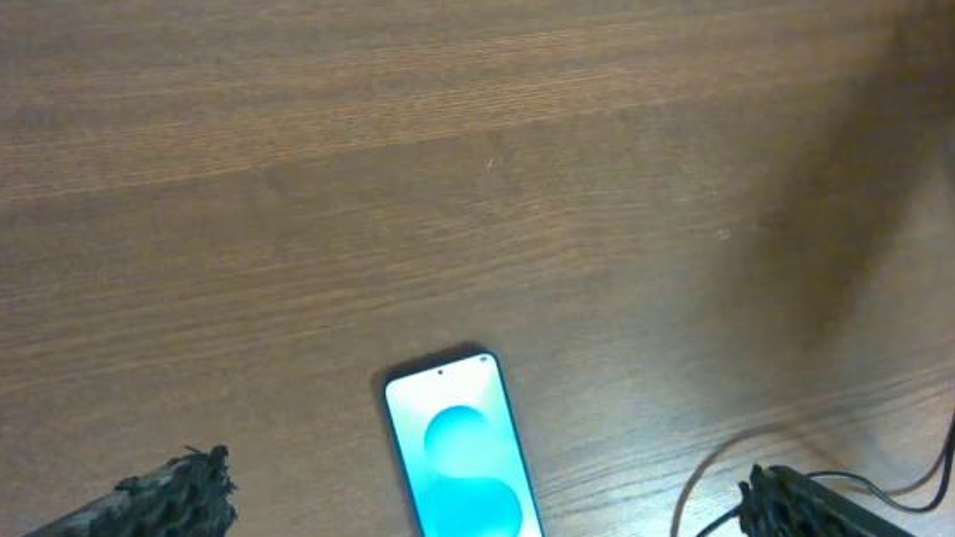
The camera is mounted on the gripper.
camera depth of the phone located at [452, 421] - 35.0 centimeters.
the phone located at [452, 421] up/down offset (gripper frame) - Down 15.4 centimeters.
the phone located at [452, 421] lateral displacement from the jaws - Left 2.8 centimeters.
